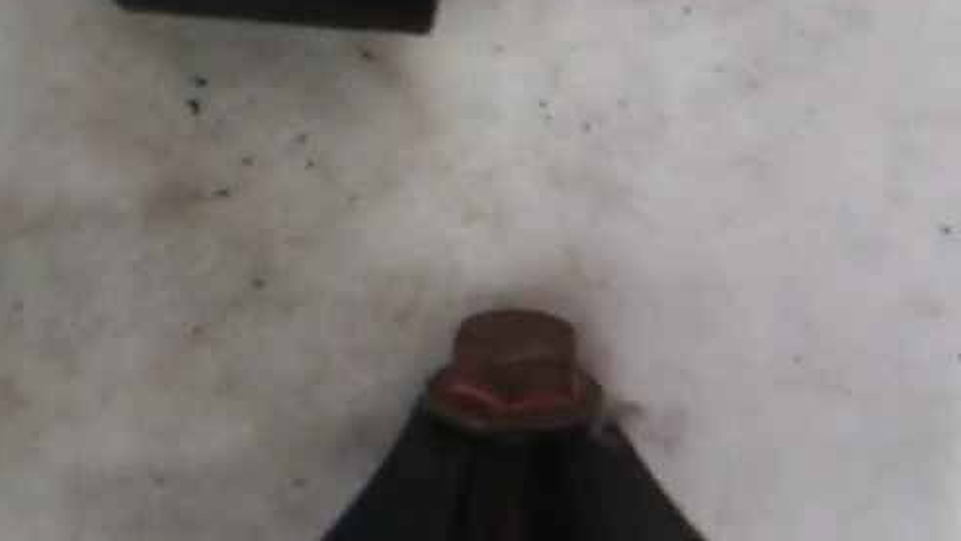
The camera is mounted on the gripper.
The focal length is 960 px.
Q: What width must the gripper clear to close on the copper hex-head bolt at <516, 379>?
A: Close to 0.02 metres.
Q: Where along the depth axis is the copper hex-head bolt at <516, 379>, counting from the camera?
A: The depth is 0.11 metres.
